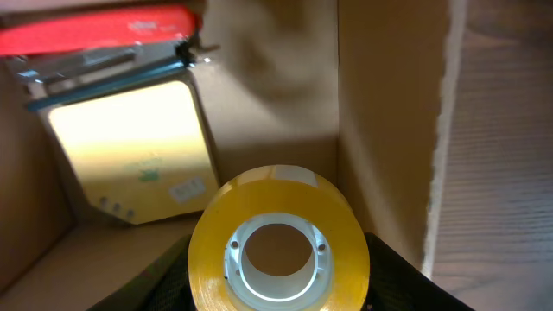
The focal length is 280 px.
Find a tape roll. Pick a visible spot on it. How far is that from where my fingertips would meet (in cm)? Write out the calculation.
Where the fingertips would meet: pixel (273, 257), depth ≈ 9.5 cm
Tape roll: pixel (279, 195), depth ≈ 7.2 cm
Forward = object depth - fingertip depth = 7.2 - 9.5 = -2.3 cm
Right of the fingertips ≈ 0.2 cm
Down from the fingertips ≈ -2.4 cm
Distance = sqrt(forward^2 + right^2 + down^2) = sqrt((-2.3)^2 + 0.2^2 + (-2.4)^2) = 3.3 cm
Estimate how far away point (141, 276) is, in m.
0.067
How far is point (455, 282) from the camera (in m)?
0.227
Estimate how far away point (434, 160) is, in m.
0.081
